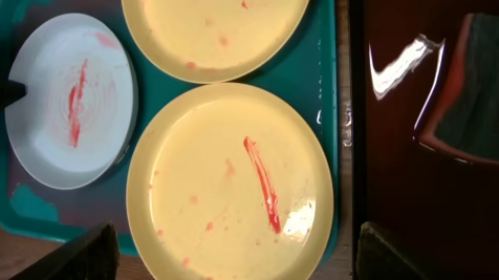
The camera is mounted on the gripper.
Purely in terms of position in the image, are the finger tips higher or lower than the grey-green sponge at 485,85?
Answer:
Lower
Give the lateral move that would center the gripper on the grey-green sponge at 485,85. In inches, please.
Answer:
Right 6.8 inches
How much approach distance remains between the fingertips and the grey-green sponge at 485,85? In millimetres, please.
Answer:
151 millimetres
